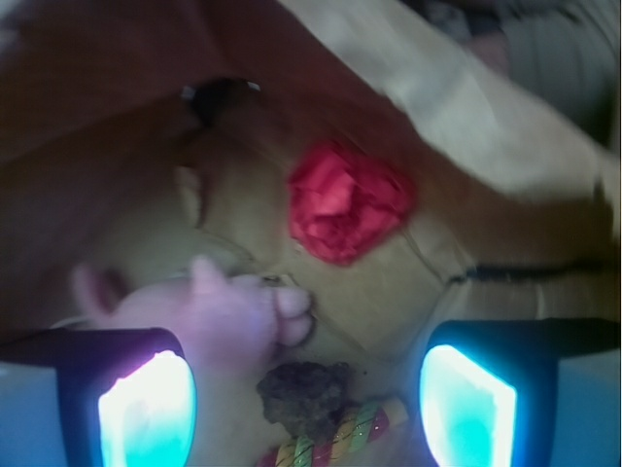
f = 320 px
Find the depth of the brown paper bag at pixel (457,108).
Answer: It's 7.1 centimeters away.
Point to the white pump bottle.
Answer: I don't see a white pump bottle.
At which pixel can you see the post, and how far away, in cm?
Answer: I can't spot any post.
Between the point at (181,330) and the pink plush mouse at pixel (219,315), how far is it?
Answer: 1.5 centimeters or so.
